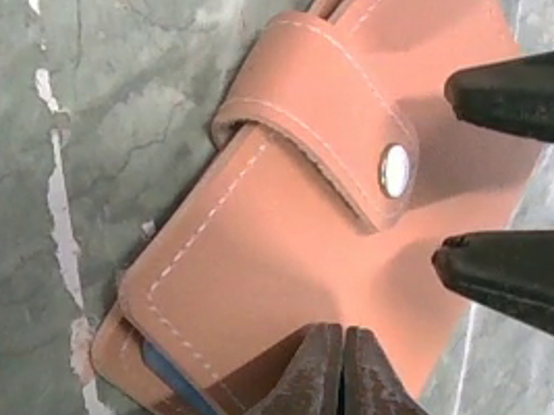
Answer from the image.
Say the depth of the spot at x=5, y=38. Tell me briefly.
It's about 4.3 inches away.

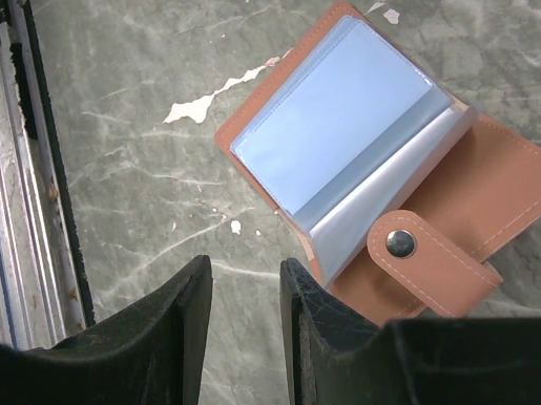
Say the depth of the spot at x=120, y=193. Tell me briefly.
It's about 11.4 inches away.

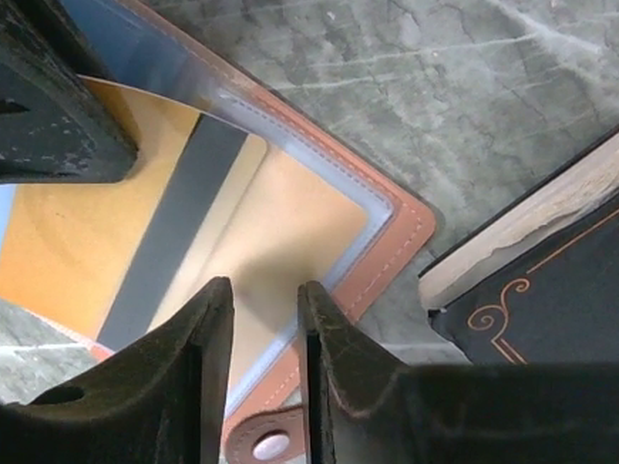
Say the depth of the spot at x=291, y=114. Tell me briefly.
It's about 5.5 inches away.

